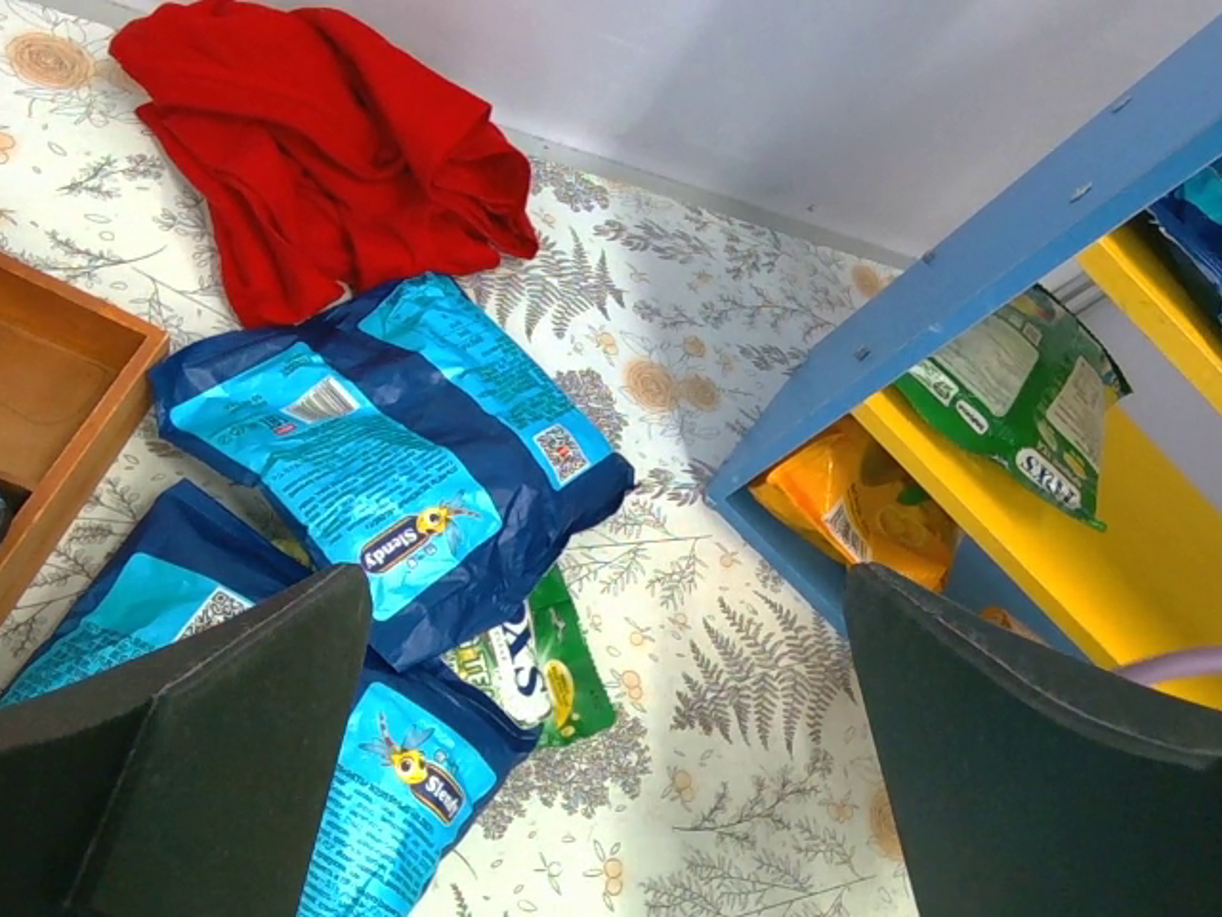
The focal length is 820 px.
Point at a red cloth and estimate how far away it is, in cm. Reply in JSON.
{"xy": [346, 157], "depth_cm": 45.0}
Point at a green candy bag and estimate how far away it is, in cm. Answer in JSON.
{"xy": [526, 663], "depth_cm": 40.2}
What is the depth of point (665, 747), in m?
0.45
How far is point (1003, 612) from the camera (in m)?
0.59
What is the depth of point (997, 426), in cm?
43.9
